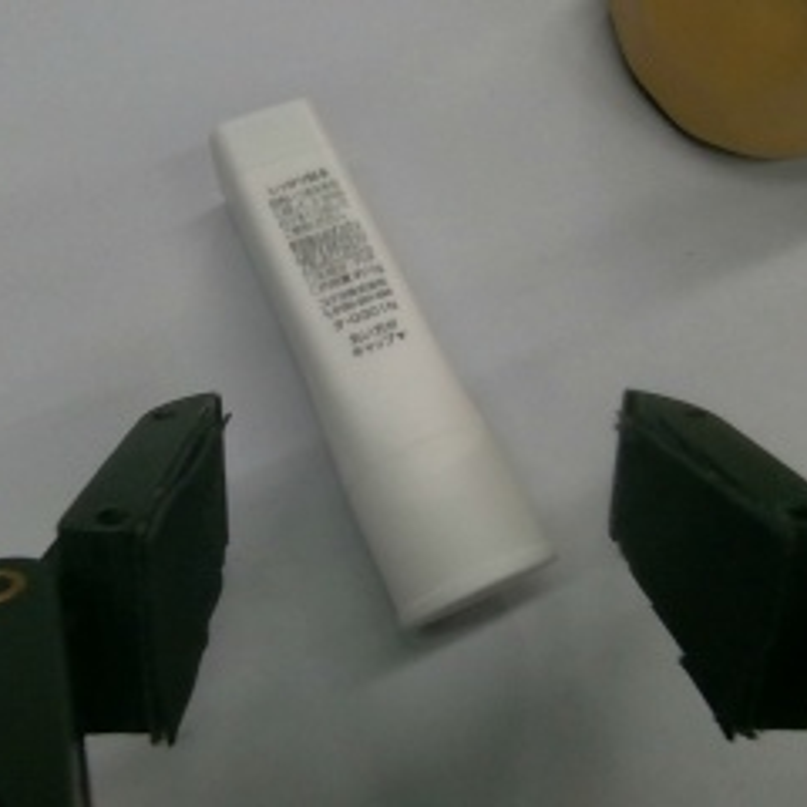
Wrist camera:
(1) What's the length of the vector from the tan cup seen at [785, 75] to the white tube seen at [432, 492], in cm?
Solution: 9.8
(2) I'm curious how wide the white tube seen at [432, 492] is. Answer in cm.
Solution: 2.0
(3) Would you say the tan cup seen at [785, 75] or the white tube seen at [432, 492] is farther from the camera?
Solution: tan cup
